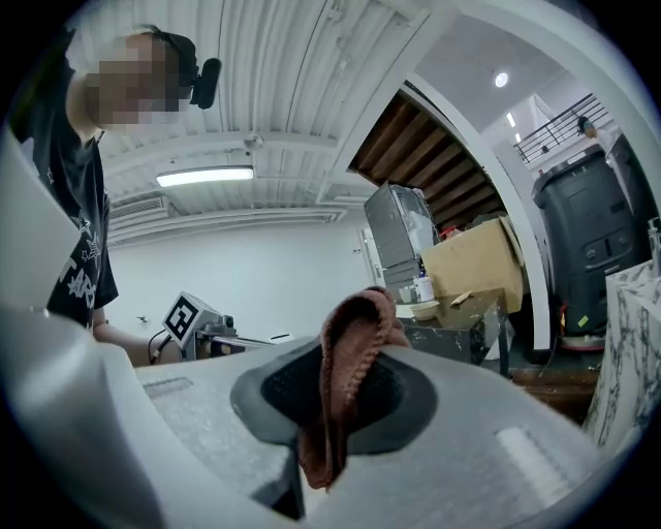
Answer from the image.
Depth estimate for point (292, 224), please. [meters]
3.108 meters
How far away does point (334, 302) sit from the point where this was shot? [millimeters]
2955 millimeters
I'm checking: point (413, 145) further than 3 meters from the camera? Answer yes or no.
no
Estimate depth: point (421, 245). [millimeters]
1313 millimeters
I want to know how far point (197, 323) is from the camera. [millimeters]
164 millimeters
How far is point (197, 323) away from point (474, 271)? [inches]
42.6 inches
